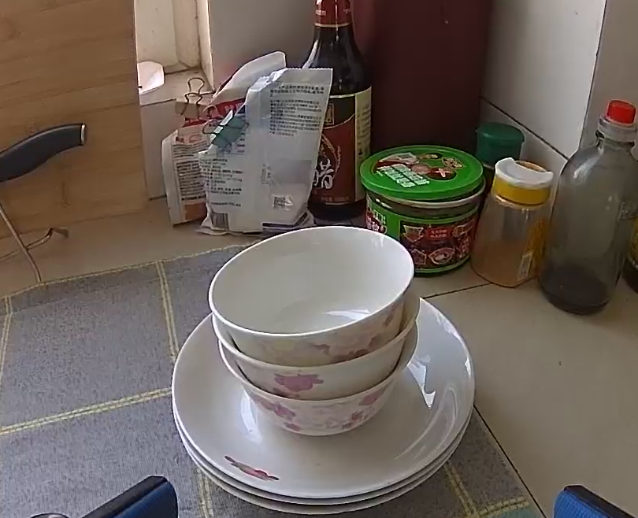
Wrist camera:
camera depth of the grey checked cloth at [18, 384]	40.3 cm
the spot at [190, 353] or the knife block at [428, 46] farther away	The knife block at [428, 46]
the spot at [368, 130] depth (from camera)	53.4 cm
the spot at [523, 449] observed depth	34.4 cm
